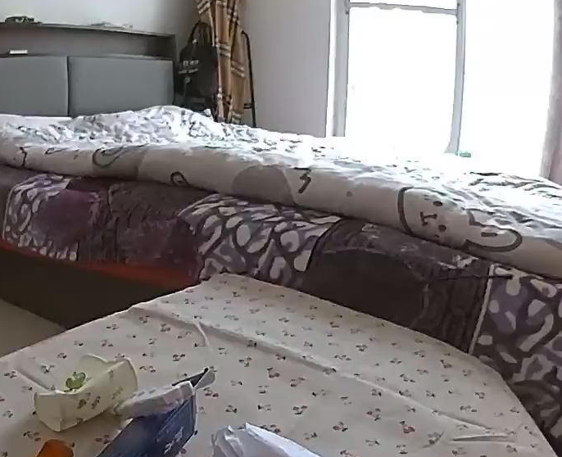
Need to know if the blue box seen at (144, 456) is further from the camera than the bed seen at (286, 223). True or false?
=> false
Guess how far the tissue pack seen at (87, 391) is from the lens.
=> 395 mm
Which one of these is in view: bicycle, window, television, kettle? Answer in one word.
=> Window
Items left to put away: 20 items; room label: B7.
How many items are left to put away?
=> 20 items
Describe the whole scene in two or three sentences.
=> A bedroom is seen from beside a surface covered with a pale cloth in a small floral print, with a few packets and a dark blue item near the front edge. Behind it is a bed with a white patterned quilt and a darker patterned cover below. A bright window and a checked curtain are in the background.
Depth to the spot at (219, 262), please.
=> 835 mm
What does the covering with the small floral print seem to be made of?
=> It seems to be made of fabric.
